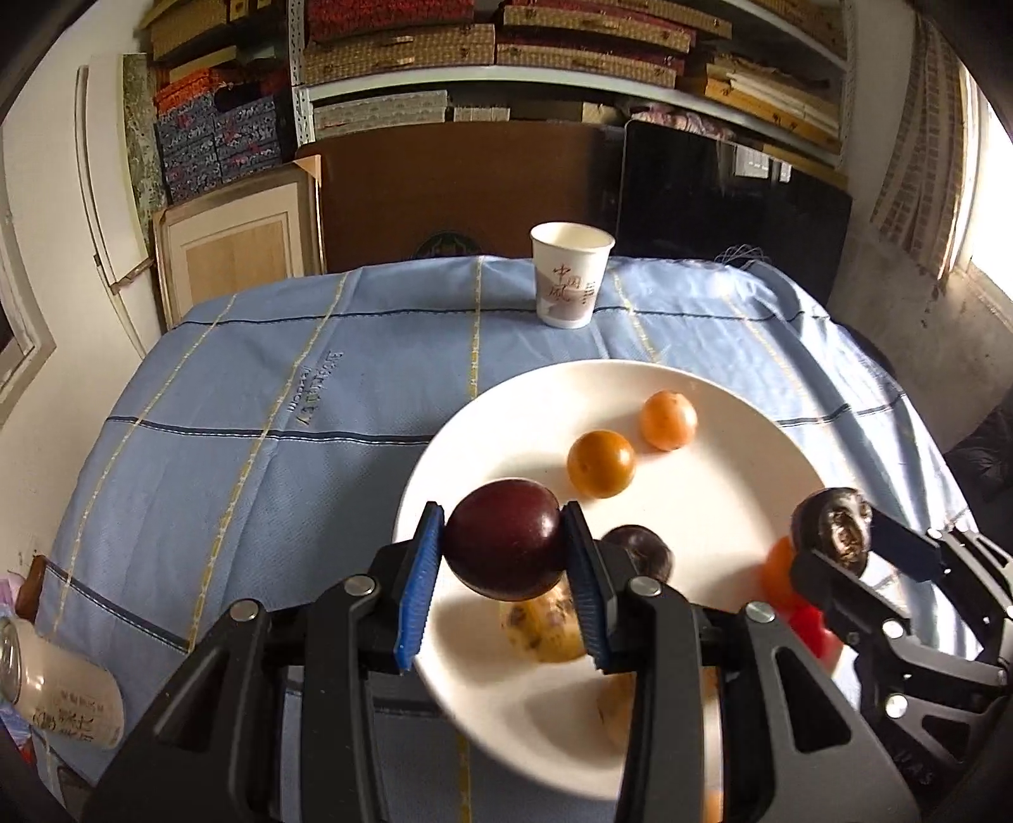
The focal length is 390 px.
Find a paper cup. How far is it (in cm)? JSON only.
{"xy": [571, 252], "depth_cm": 29.5}
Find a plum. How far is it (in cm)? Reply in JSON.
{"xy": [504, 547], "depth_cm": 10.5}
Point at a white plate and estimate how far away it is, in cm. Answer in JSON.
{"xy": [719, 498], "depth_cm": 21.5}
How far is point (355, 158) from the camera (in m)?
0.876
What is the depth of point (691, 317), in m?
0.382
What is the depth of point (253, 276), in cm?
96.0
